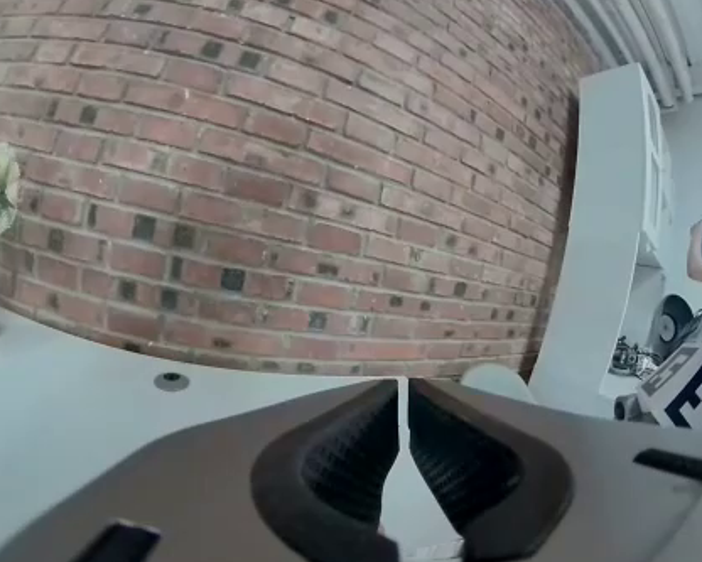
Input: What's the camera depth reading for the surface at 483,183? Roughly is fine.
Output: About 62 centimetres.
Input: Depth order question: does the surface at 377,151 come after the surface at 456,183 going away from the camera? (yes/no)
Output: No.
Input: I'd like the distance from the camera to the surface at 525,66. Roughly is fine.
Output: About 59 centimetres.
